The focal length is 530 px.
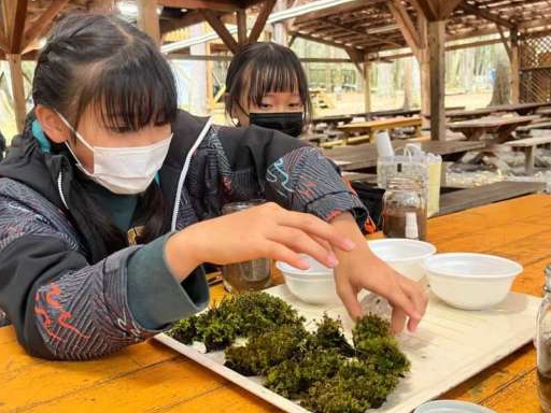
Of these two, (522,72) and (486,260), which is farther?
(522,72)

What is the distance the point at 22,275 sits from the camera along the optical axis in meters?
0.87

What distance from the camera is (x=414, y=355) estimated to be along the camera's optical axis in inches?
33.9

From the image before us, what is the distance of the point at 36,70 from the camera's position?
111 centimetres

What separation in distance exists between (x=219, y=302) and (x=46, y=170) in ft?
1.50

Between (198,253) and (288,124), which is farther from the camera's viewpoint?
(288,124)

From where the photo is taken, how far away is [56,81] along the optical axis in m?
1.05

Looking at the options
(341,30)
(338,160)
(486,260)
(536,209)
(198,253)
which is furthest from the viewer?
(341,30)

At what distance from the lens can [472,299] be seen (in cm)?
101

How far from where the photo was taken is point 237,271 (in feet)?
4.02

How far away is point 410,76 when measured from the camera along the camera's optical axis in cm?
1816

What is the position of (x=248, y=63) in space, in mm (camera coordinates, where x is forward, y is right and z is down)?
(2157, -113, -583)

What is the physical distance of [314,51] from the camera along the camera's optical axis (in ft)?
75.6

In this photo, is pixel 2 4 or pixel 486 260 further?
pixel 2 4

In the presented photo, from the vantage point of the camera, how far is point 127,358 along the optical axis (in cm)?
91

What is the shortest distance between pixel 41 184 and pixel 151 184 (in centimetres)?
28

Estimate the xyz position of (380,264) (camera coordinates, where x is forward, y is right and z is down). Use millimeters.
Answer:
(966, 185, 102)

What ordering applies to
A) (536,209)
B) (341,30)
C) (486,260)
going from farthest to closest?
(341,30)
(536,209)
(486,260)

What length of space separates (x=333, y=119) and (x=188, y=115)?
1164 cm

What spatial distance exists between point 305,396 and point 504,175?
313 inches

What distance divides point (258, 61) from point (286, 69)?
0.38 ft

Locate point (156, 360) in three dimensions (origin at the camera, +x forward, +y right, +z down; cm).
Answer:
(90, -20, 26)

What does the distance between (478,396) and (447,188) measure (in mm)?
2947
